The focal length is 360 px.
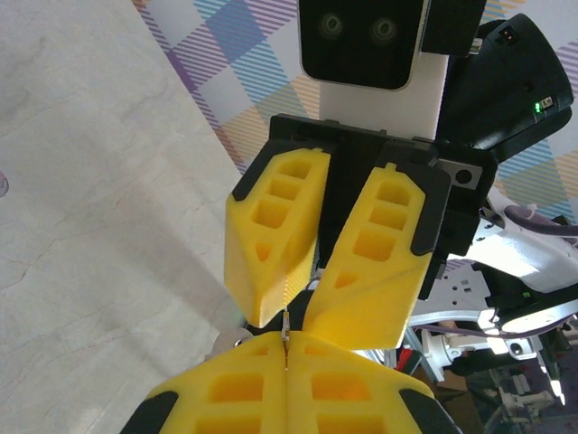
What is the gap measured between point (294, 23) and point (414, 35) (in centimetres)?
59.1

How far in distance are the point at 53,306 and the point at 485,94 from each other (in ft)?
1.249

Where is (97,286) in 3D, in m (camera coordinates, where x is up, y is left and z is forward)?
(-0.072, 0.197, 0.373)

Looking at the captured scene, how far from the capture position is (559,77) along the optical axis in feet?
0.547

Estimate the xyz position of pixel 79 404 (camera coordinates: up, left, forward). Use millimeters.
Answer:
(-168, 184, 315)

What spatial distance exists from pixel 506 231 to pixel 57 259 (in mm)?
412

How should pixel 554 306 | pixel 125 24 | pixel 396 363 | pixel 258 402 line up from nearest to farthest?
1. pixel 258 402
2. pixel 554 306
3. pixel 125 24
4. pixel 396 363

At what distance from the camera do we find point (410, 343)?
121.2 cm

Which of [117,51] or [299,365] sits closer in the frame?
[299,365]

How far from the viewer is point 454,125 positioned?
18.9cm

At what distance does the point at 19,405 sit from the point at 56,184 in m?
0.211

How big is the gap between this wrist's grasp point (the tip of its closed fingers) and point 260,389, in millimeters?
23

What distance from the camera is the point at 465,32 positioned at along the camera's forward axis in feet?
0.367

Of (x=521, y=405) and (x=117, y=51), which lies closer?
(x=117, y=51)

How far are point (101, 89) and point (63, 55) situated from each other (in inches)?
2.19

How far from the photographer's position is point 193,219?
1.788 ft

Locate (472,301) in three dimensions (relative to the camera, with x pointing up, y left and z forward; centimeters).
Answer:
(-10.0, -22.8, 42.4)

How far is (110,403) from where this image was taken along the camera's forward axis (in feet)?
1.109

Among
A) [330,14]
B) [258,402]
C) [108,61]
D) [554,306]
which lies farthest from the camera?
[108,61]

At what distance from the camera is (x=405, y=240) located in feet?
0.330

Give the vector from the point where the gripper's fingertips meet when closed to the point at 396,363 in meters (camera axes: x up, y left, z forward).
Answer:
(-0.397, -0.335, 0.955)

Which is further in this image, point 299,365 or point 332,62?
point 332,62

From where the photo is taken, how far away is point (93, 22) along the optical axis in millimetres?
519

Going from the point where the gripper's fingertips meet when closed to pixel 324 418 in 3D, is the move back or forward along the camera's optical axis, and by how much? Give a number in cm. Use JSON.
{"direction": "back", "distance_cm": 3.5}

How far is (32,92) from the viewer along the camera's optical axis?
39.3cm

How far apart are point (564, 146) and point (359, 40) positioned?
2.263 ft

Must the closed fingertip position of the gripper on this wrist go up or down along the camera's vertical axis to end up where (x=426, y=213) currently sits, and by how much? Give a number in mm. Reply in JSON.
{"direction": "up", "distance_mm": 36}
